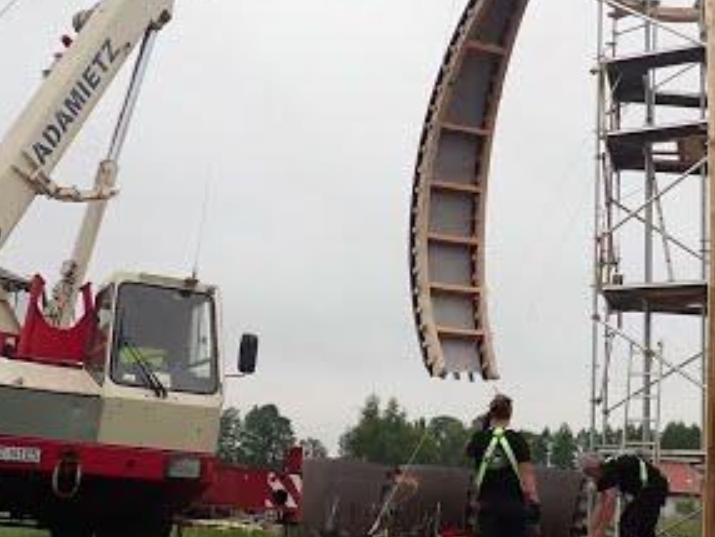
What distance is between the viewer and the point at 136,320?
11.6 m

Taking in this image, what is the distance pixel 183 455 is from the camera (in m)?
11.2

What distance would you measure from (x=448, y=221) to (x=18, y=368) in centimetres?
881

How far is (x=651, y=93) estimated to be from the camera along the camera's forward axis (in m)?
18.2

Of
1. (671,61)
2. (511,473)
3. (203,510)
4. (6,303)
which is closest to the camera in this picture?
(511,473)

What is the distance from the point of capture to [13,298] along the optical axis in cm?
1318

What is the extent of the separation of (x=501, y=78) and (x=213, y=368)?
854 centimetres

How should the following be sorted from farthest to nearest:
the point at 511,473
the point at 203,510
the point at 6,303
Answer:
the point at 203,510
the point at 6,303
the point at 511,473

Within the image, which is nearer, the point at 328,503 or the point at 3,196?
the point at 3,196

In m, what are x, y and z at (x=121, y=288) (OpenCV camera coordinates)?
(-2.34, 0.20, 11.71)

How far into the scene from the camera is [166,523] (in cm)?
1208

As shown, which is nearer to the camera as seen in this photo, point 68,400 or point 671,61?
point 68,400

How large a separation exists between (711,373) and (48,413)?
5.90 meters

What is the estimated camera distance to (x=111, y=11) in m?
13.7

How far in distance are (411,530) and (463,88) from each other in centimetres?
703

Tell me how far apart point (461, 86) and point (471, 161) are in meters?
1.22

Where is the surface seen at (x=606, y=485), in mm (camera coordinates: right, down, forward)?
(2510, 2191, 11360)

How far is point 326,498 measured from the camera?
19.2m

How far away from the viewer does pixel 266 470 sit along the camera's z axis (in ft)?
41.0

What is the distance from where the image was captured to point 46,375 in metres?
11.0

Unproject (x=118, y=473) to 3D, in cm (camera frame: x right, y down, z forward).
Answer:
(-218, 189, 1082)

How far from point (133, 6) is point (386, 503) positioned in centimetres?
853

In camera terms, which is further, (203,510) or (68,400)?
(203,510)
